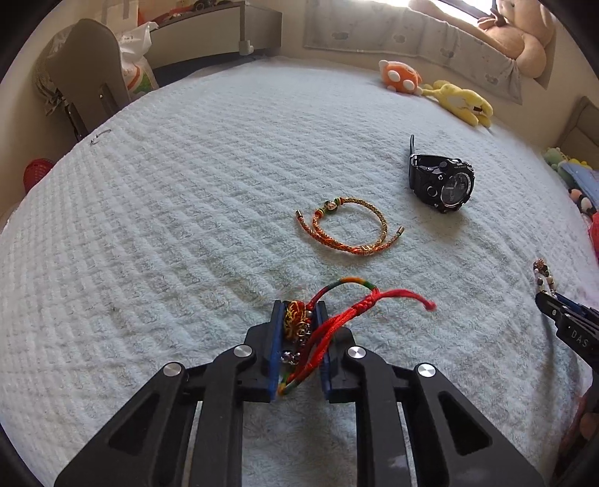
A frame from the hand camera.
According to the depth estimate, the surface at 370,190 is 19 cm from the camera.
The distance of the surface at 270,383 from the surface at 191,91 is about 57 cm.
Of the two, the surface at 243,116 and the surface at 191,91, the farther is the surface at 191,91.
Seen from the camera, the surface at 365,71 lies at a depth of 70 cm.
